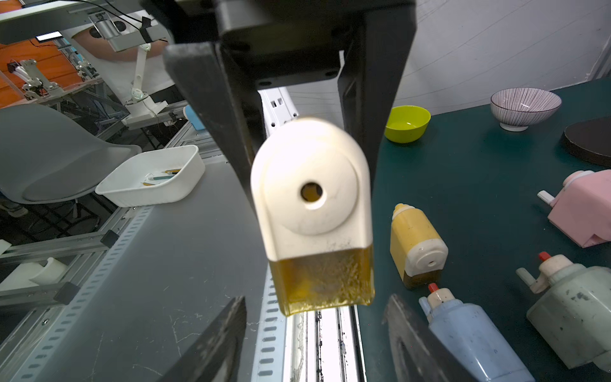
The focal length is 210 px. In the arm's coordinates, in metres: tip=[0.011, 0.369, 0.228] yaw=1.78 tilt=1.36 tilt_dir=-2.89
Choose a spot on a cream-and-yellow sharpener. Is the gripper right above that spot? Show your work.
Cream-and-yellow sharpener: at (310, 170)
Where the gripper would land: (314, 308)
Error right in the image ~ 0.009 m
Error up in the image ~ 0.018 m
Image right, in the arm's axes = (cos(yaw), sin(yaw)) = (cos(1.78), sin(1.78)) = (-0.208, 0.978)
Image up, in the arm's axes = (-sin(yaw), cos(yaw)) = (-0.978, -0.208)
Move = error right * image right + error up * image up = 0.009 * (-0.208, 0.978) + 0.018 * (-0.978, -0.208) = (-0.019, 0.005) m
New position = tip + move = (0.011, 0.369) + (-0.019, 0.005) = (-0.008, 0.374) m
Length of the move = sqrt((-0.019)**2 + 0.005**2) = 0.01965 m
Lined up (within 0.02 m)? 0.01965 < 0.02, so yes
